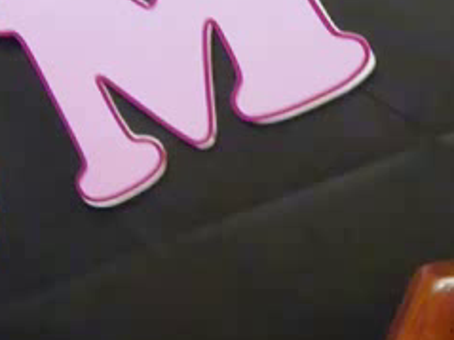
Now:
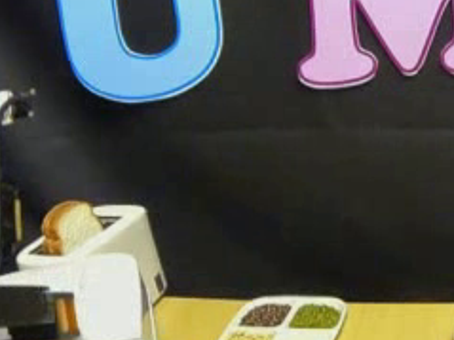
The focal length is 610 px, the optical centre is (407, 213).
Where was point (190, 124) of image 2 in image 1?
[10, 293]
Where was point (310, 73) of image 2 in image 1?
[92, 189]
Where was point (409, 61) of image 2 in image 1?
[198, 129]
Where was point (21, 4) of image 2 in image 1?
out of view
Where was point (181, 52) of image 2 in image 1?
out of view
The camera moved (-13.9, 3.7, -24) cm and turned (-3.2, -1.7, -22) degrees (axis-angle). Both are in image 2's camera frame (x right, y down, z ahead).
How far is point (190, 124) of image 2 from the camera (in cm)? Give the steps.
Same point in image 1: (10, 293)
Lens distortion: too large to triangulate
Estimated depth: about 88.3 cm
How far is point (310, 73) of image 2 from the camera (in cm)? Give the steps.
Same point in image 1: (92, 189)
Lens distortion: too large to triangulate
Estimated depth: about 84.1 cm
